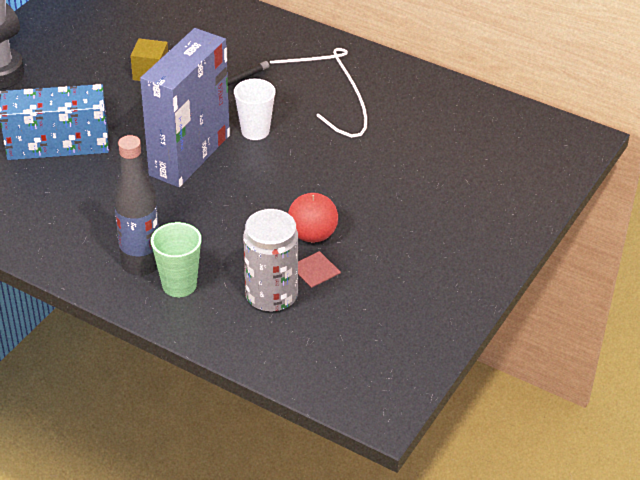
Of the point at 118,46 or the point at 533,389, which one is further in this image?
the point at 533,389

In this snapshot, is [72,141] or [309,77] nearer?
[72,141]

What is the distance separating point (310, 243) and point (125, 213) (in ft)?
0.984

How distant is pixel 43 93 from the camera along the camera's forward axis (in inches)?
90.06

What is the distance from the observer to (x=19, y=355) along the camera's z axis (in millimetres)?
3028

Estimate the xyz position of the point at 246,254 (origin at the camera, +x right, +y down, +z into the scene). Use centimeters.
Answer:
(-10.3, 2.0, 201.8)

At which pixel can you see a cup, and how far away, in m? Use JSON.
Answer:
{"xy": [177, 257], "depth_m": 2.024}

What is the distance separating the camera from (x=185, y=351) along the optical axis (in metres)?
2.017

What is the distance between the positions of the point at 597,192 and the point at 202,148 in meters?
0.748

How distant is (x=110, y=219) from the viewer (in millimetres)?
2213

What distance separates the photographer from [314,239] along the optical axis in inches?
84.74

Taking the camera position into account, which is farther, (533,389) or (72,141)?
(533,389)

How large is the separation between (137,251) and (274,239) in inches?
9.08

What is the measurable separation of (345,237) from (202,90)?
12.54 inches

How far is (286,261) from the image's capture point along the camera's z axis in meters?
2.009

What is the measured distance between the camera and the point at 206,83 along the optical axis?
2.225 meters

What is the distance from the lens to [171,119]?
2177mm

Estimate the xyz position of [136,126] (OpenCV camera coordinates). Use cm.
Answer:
(-30.4, -18.8, 237.8)
